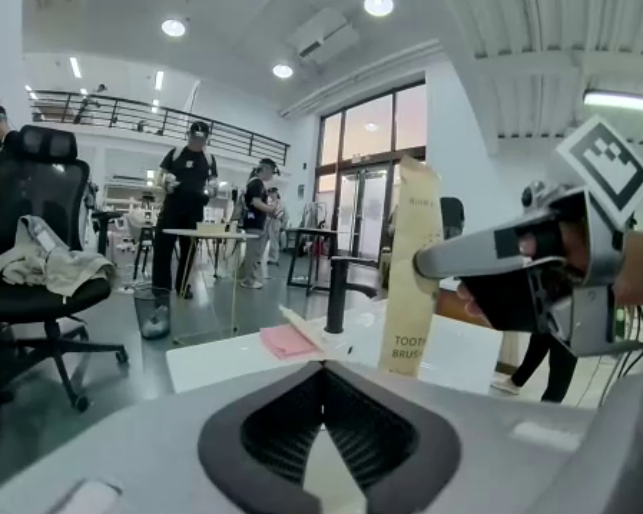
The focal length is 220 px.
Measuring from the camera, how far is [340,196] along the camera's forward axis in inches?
217.40

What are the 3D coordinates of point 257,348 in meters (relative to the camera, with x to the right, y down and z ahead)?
(-0.122, 0.173, 0.383)

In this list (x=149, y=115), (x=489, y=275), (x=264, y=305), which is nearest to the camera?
(x=489, y=275)

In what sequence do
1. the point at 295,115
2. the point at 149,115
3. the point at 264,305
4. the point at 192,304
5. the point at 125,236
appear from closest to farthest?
the point at 192,304, the point at 264,305, the point at 125,236, the point at 149,115, the point at 295,115

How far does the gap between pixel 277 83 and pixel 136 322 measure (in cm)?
689.0

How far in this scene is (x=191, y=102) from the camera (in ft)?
14.539

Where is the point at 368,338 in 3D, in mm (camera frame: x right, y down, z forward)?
(111, 193, 485)

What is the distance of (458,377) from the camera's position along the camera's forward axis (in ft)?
1.065

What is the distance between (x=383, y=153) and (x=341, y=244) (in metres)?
2.425

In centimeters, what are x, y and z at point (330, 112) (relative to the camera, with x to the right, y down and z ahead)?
(23.3, -420.3, 557.8)

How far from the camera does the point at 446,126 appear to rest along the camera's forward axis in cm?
325.4

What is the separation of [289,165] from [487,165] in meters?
5.058

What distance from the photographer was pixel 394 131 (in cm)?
437.7

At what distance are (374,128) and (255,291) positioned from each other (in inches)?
186.30

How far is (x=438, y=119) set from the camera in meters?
3.321

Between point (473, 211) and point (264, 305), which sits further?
point (473, 211)

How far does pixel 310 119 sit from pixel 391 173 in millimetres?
3127

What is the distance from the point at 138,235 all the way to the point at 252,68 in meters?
5.677

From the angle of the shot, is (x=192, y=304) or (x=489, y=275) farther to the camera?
(x=192, y=304)

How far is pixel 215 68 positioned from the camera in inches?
166.41

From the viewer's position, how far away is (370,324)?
565mm

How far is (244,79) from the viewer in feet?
15.931

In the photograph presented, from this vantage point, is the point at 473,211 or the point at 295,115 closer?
the point at 473,211
